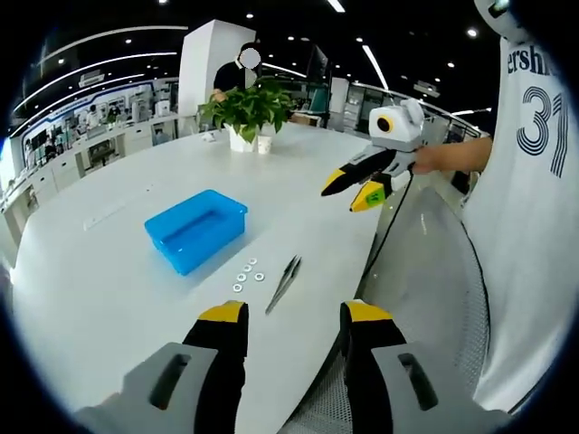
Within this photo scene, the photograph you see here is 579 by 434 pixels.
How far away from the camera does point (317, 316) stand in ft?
0.769

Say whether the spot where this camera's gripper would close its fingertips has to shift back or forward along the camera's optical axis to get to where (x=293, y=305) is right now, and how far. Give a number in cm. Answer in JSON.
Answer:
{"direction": "forward", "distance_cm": 13.2}

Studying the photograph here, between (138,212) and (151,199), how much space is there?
0.201 ft

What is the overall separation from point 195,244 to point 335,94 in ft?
20.153

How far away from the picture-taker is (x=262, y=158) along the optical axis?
0.727 meters

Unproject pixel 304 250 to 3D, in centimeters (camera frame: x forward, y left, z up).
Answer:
(34.0, -2.3, -5.9)

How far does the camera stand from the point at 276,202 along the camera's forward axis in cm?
46.2

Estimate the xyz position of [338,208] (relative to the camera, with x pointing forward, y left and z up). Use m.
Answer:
(0.477, -0.120, 0.025)

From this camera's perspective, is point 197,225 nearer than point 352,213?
Yes

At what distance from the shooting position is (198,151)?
0.766 metres

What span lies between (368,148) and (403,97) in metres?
5.859

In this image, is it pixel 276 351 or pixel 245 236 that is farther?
pixel 245 236

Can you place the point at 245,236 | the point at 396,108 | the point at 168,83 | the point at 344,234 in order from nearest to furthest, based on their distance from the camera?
the point at 396,108
the point at 245,236
the point at 344,234
the point at 168,83

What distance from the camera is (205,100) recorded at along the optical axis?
7.751ft

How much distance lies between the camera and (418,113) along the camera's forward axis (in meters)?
0.196

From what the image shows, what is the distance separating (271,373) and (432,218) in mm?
337

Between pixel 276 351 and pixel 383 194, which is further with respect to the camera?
pixel 383 194

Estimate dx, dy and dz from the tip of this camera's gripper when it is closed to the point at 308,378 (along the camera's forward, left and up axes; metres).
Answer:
(0.045, -0.015, -0.126)

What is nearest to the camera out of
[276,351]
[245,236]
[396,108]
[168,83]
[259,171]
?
[276,351]

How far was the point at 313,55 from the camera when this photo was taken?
119.6 centimetres

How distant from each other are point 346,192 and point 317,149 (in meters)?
0.474

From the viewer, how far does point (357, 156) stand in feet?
0.914

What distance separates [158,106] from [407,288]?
373.0cm

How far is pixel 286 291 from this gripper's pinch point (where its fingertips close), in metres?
0.158

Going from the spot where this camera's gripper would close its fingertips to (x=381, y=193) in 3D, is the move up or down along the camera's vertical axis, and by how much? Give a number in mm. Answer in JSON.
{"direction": "up", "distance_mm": 91}

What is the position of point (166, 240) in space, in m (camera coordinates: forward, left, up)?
(0.305, 0.240, -0.044)

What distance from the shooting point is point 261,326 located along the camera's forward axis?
21.4 cm
